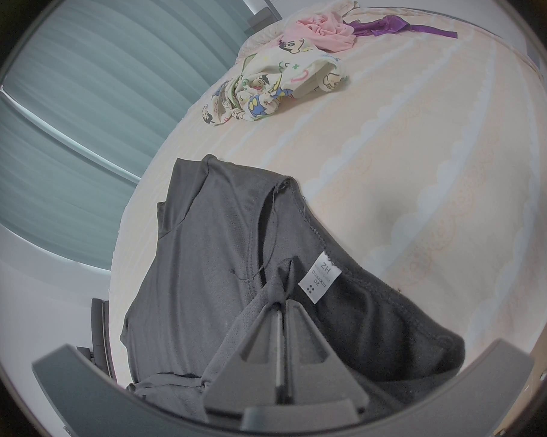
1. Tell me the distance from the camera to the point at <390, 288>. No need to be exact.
7 cm
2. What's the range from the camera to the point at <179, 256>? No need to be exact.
20 cm
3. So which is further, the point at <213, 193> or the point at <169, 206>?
the point at <169, 206>
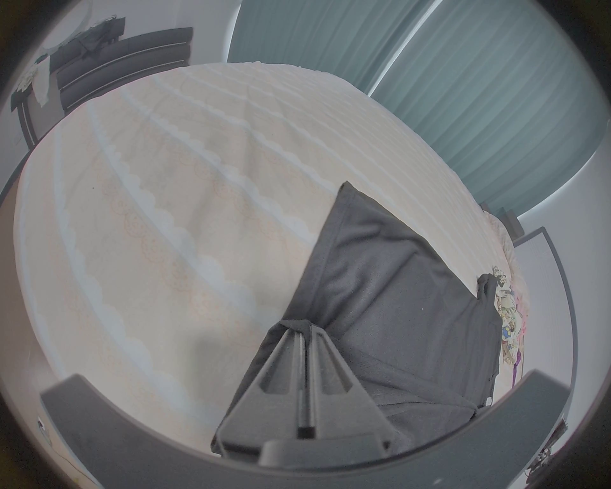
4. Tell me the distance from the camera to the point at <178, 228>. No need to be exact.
11 cm
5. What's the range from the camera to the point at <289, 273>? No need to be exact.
13 cm
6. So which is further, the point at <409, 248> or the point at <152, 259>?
the point at <409, 248>
